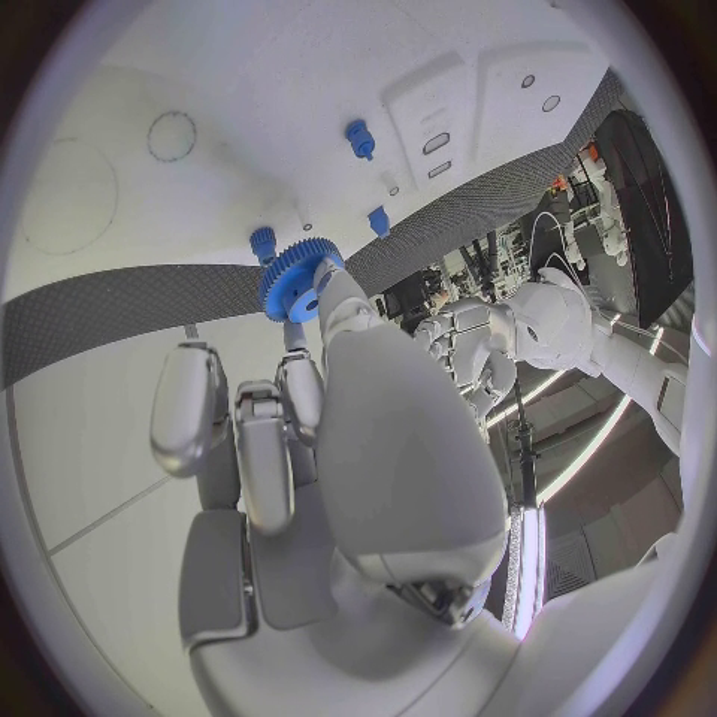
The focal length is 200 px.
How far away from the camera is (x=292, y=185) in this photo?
12.3 cm

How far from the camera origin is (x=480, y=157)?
0.150 m

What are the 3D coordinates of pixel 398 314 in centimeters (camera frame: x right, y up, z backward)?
(43.9, 34.1, -187.5)

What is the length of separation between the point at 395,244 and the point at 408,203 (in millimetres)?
124

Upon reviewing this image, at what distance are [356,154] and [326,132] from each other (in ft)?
0.072

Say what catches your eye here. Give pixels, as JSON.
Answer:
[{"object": "gear", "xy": [298, 281]}]

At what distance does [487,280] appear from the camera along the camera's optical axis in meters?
0.624

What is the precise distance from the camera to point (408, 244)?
361 mm

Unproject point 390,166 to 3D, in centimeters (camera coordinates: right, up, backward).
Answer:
(3.3, 13.2, -14.2)

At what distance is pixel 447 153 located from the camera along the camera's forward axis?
0.132 meters

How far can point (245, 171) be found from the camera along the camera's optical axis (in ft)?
0.300

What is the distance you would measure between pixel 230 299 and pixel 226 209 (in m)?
0.165

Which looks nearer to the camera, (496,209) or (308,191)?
(308,191)

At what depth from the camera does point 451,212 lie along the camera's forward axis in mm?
286

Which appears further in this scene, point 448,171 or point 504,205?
point 504,205

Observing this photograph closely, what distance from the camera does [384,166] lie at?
0.140 meters

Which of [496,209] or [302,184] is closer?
[302,184]

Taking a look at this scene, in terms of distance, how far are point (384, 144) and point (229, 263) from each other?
164 millimetres
